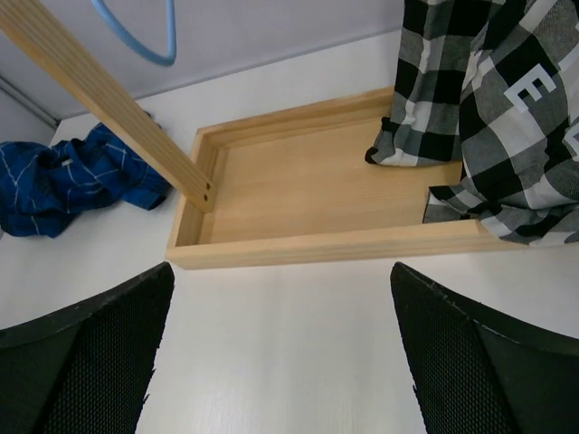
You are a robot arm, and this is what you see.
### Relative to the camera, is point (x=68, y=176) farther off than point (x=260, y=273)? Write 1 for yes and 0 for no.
1

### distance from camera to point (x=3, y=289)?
66.8 cm.

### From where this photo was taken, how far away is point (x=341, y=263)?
44.9 cm.

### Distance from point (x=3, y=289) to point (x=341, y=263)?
65.4 cm.

